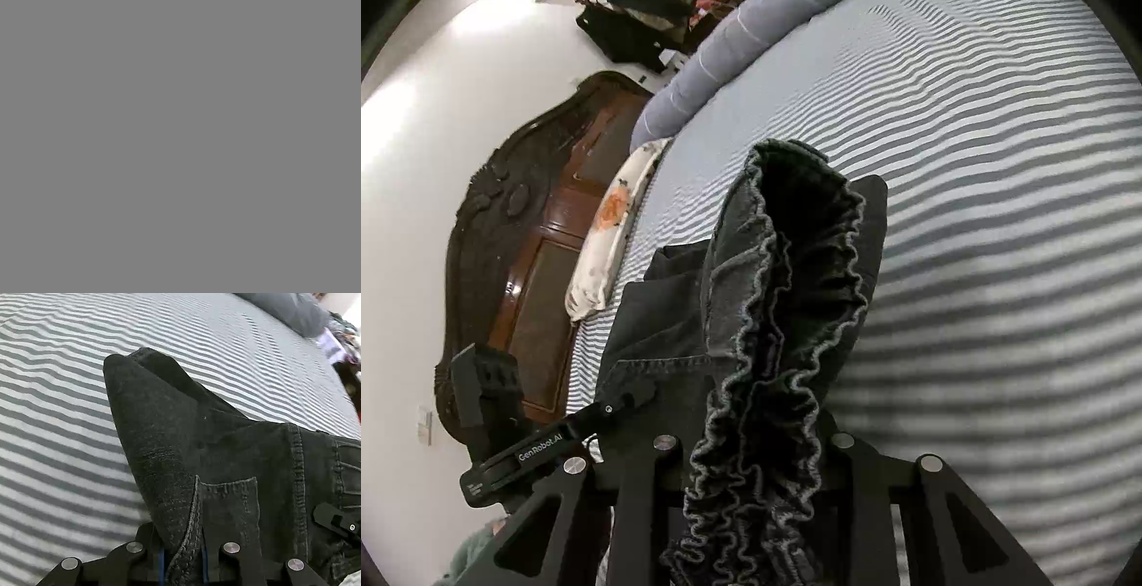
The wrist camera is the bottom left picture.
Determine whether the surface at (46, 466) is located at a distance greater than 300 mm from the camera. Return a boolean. false
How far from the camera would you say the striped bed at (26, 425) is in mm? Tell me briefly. The striped bed at (26, 425) sits about 178 mm away.
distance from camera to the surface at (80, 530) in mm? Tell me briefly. It's roughly 158 mm from the lens.
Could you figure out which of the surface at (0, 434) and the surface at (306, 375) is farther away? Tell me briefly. Looks like the surface at (306, 375).
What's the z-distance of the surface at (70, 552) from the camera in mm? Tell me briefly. About 145 mm.
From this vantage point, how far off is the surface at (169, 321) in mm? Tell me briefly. The camera is 372 mm from the surface at (169, 321).
